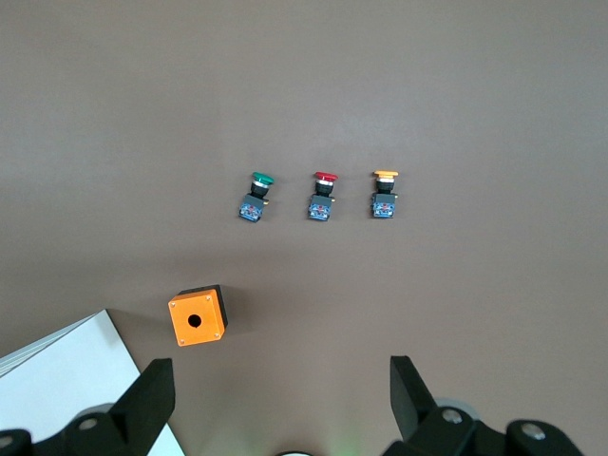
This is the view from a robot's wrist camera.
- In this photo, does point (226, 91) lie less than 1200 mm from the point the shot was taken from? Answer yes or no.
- yes
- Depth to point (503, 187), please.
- Estimated at 637 mm.
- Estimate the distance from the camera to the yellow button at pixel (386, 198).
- Looks like 613 mm.
